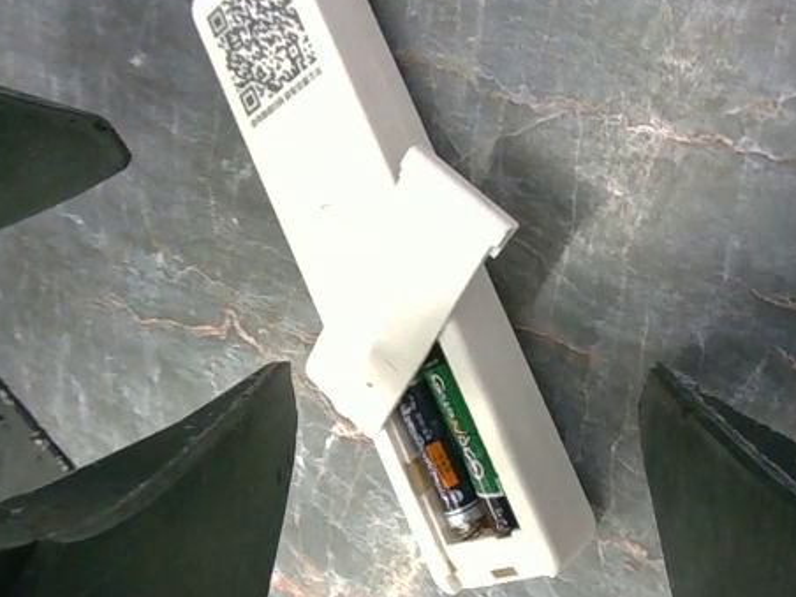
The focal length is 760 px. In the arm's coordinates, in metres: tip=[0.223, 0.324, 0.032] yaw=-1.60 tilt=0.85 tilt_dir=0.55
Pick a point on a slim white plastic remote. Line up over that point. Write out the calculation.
Slim white plastic remote: at (393, 228)
Spot straight below the gripper: (482, 369)
Error right in the image: about -0.019 m
Error up in the image: about 0.027 m
Image right, in the arm's axes = (cos(yaw), sin(yaw)) = (cos(-1.60), sin(-1.60)) = (-0.029, -1.000)
Image up, in the arm's axes = (-sin(yaw), cos(yaw)) = (1.000, -0.029)
Move = error right * image right + error up * image up = -0.019 * (-0.029, -1.000) + 0.027 * (1.000, -0.029) = (0.028, 0.018) m
Goal = tip + move = (0.223, 0.324) + (0.028, 0.018) = (0.251, 0.342) m
Length of the move = sqrt(0.028^2 + 0.018^2) = 0.033 m
Lined up before the move (within 0.02 m)? 0.033 >= 0.02, so no
